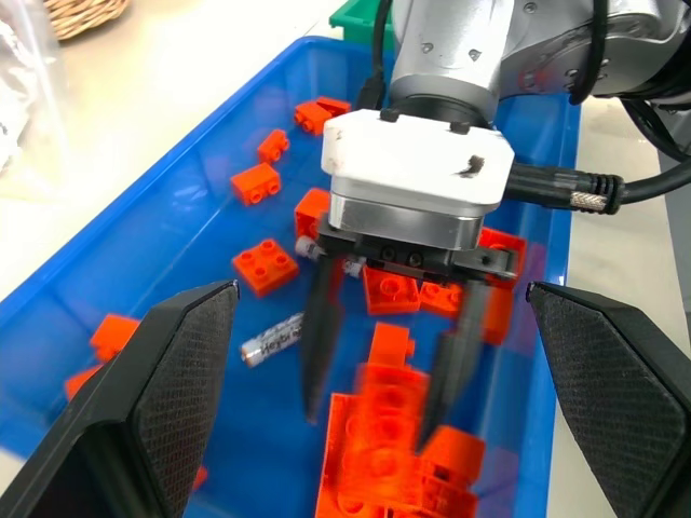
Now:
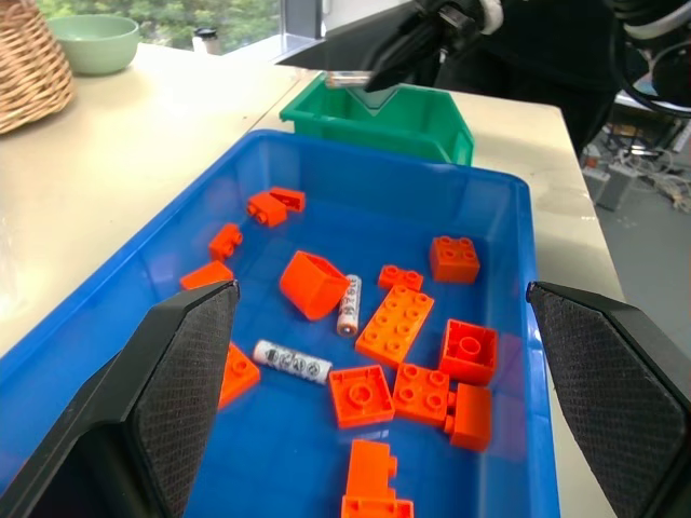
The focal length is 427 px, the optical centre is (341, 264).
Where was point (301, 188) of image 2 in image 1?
[348, 98]
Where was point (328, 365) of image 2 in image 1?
[362, 260]
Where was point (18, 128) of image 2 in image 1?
[81, 34]
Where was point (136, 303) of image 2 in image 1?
[193, 195]
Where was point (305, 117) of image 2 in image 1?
[354, 22]
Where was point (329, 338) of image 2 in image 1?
hidden
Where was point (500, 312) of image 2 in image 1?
[531, 223]
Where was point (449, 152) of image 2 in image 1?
hidden
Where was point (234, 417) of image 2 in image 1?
[277, 299]
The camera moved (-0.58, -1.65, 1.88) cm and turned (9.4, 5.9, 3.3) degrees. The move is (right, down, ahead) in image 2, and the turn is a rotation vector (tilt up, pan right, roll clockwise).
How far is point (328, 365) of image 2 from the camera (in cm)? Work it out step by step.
Match in image 1: (362, 260)
Lens distortion: small
With the camera's turn undone = (362, 260) rotated by (-9.4, -5.9, -3.3) degrees = (320, 331)
Disparity in y = 331 - 365 = -34 px
Pixels from centre = 331 - 264 = 67 px
Depth = (focal length · move down - pixels from centre · move ahead) / disparity = (427 · (-1.65) - 67 · 1.88) / (-34) = (-704.55 - 125.96) / (-34) = -830.51 / (-34) = 24.4 cm
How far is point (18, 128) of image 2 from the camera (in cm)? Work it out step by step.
Match in image 1: (81, 34)
Lens distortion: small
With the camera's turn undone = (81, 34) rotated by (-9.4, -5.9, -3.3) degrees = (27, 121)
Disparity in x = 27 - 18 = 9 px, too small to triangulate
Estimated depth ≈ 47.7 cm
